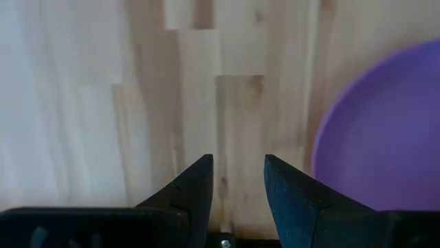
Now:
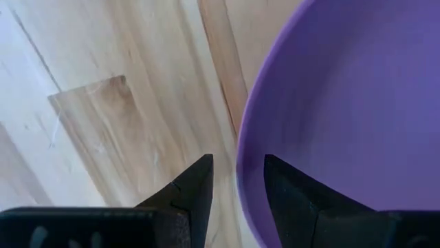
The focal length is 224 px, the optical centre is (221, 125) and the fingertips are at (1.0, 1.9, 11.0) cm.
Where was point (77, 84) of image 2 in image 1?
[235, 73]
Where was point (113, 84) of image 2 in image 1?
[255, 78]
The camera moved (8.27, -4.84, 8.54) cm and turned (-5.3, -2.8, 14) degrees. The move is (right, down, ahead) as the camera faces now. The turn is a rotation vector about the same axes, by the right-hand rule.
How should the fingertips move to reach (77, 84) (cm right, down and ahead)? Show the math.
Match in image 1: (235, 73)
Lens distortion: small
Without the rotation = (235, 73) rotated by (5.3, 2.8, -14) degrees = (230, 47)
Disparity in x = 230 − 77 = 153 px
Pixels from centre = 230 − 221 = 9 px
Depth = (focal length × move right − pixels from centre × move ahead) ÷ disparity = (224 × 8.27 − 9 × 8.54) ÷ 153 = (1852.48 − 76.86) ÷ 153 = 1775.62 ÷ 153 = 11.6 cm
Right of the camera ≈ -7.6 cm
Down from the camera ≈ -2.2 cm
From the fingertips = (right, down, depth) − fingertips = (-7.6, -2.2, 11.6) − (1.0, 1.9, 11.0) = (-8.6, -4.1, 0.6) cm
Would the fingertips close on that exact spot? no
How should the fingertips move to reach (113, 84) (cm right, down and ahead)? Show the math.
Match in image 1: (255, 78)
Lens distortion: small
Without the rotation = (255, 78) rotated by (5.3, 2.8, -14) degrees = (252, 47)
Disparity in x = 252 − 113 = 139 px
Pixels from centre = 252 − 221 = 31 px
Depth = (focal length × move right − pixels from centre × move ahead) ÷ disparity = (224 × 8.27 − 31 × 8.54) ÷ 139 = (1852.48 − 264.74) ÷ 139 = 1587.74 ÷ 139 = 11.4 cm
Right of the camera = (x − centre x) × depth ÷ focal length = (113 − 221) × 11.4 ÷ 224 = -5.5 cm
Down from the camera = (y − centre y) × depth ÷ focal length = (84 − 125) × 11.4 ÷ 224 = -2.1 cm
From the fingertips = (right, down, depth) − fingertips = (-5.5, -2.1, 11.4) − (1.0, 1.9, 11.0) = (-6.5, -4.0, 0.4) cm
Would the fingertips close on that exact spot? no
